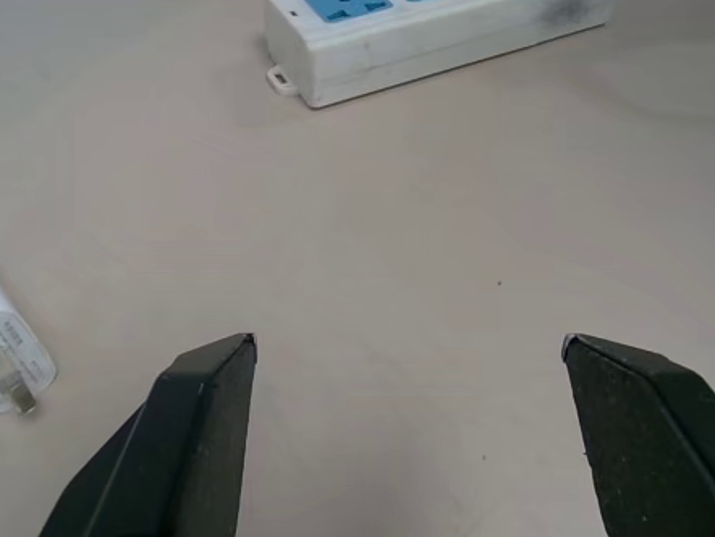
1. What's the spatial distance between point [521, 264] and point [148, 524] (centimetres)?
approx. 17.4 centimetres
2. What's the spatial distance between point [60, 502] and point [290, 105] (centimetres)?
approx. 23.4 centimetres
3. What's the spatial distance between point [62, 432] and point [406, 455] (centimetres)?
approx. 9.8 centimetres
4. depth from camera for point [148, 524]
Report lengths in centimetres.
approx. 5.8 centimetres
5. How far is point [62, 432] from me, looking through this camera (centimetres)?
approx. 17.7 centimetres
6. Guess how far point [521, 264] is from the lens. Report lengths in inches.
approx. 8.4 inches
